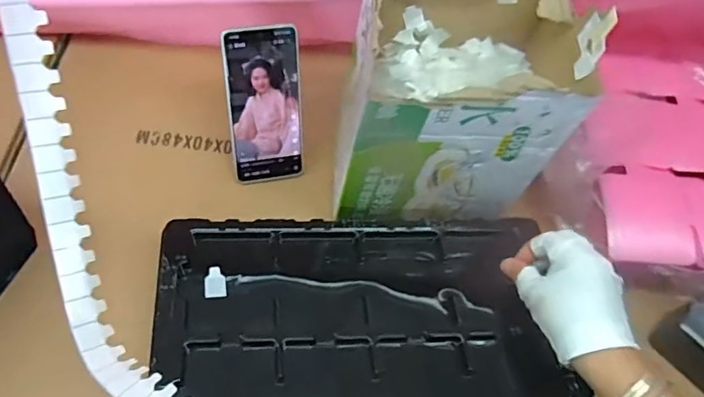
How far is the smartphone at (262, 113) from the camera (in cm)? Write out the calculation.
Opposite edges: (257, 27), (273, 179)
Real span across the line of sight ≈ 16.4 cm
Span in the image = √((273 − 257)² + (179 − 27)²) = 153 px
Focal length ≈ 540 px
Distance from the camera = focal length × real span ÷ span in the image = 540 × 16.4 ÷ 153 = 57.9 cm
